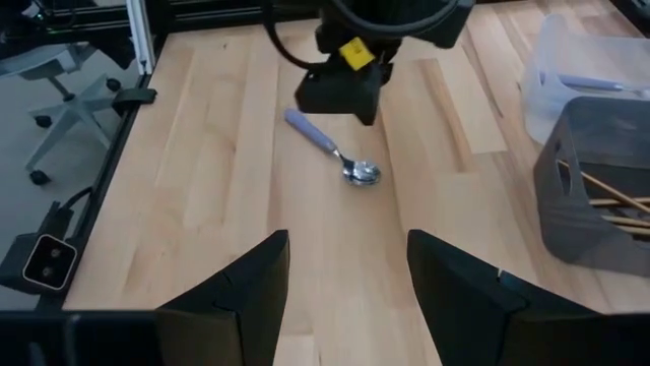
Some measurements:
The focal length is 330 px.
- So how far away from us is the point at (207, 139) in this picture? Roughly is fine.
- 0.42 m
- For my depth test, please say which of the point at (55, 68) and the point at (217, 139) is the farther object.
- The point at (55, 68)
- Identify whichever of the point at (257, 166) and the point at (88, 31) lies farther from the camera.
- The point at (88, 31)
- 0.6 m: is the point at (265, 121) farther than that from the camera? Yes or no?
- No
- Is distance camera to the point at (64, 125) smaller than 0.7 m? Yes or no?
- No
